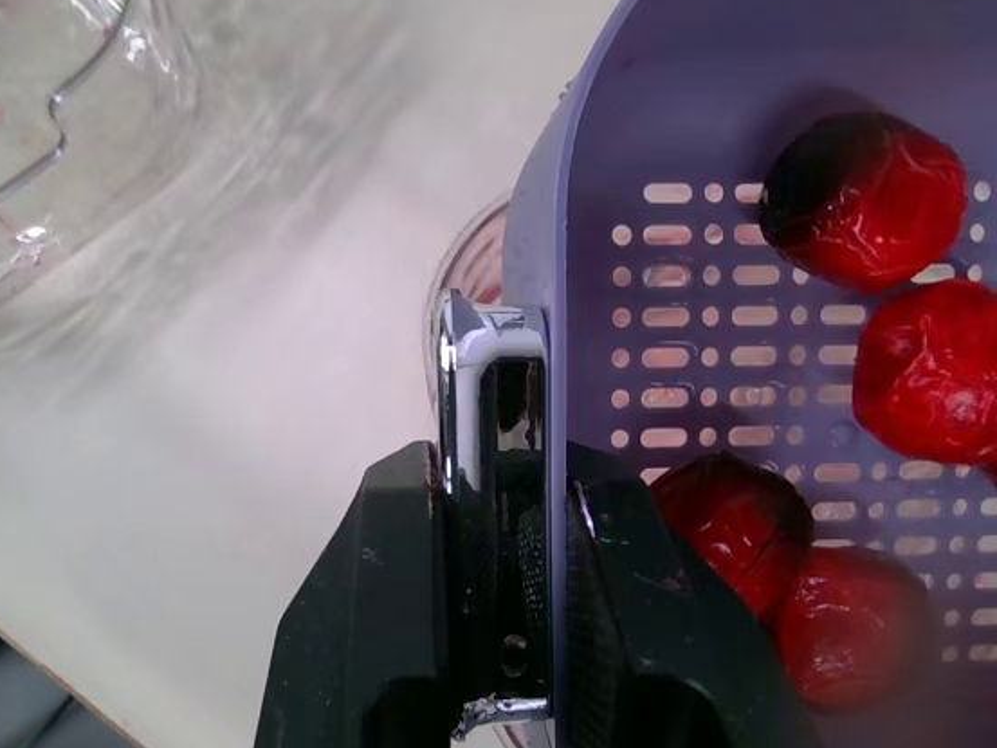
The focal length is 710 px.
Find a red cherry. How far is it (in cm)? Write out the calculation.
Location: (734, 510)
Opposite edges: (690, 463), (796, 574)
Span in pixels = sqrt((796 - 690)^2 + (574 - 463)^2) = 153 px
True span: about 2.5 cm
Depth = focal length * true span / span in pixels = 710 * 2.5 / 153 = 11.6 cm
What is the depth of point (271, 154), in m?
0.254
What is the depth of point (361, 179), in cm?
25.0
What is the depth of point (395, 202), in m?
0.248
